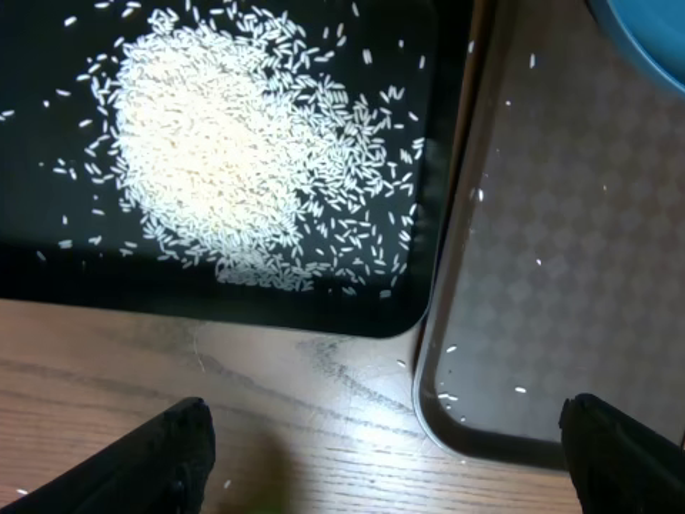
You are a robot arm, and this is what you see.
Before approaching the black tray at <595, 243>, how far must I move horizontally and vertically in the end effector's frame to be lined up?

right 123 mm and down 38 mm

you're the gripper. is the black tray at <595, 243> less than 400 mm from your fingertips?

yes

